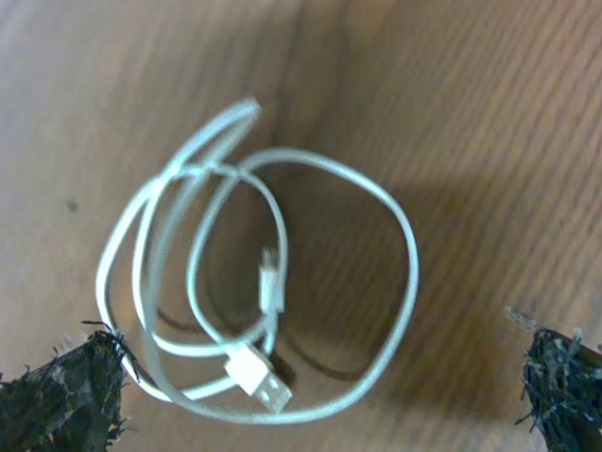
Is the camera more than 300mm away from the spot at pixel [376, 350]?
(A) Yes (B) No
(B) No
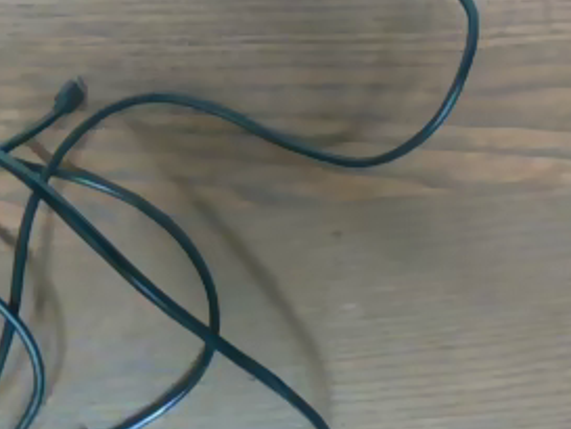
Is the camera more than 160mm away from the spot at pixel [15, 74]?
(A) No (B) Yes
(B) Yes
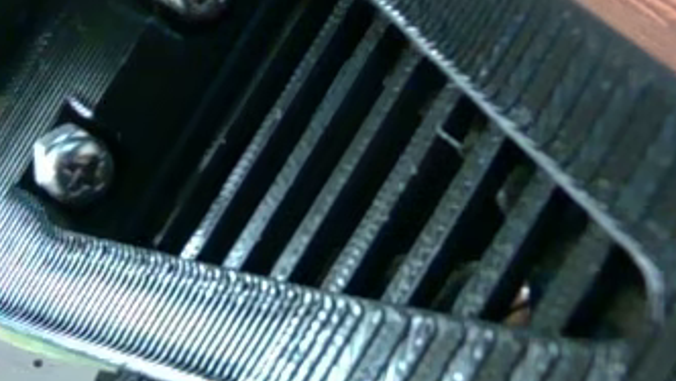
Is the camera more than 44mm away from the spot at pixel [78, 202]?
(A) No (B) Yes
(B) Yes
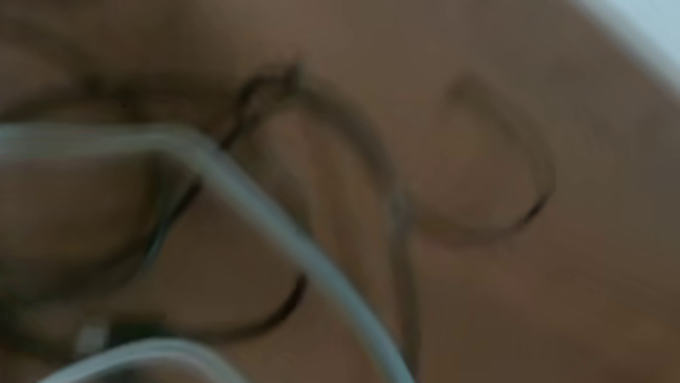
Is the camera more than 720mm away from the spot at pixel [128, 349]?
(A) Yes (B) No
(B) No
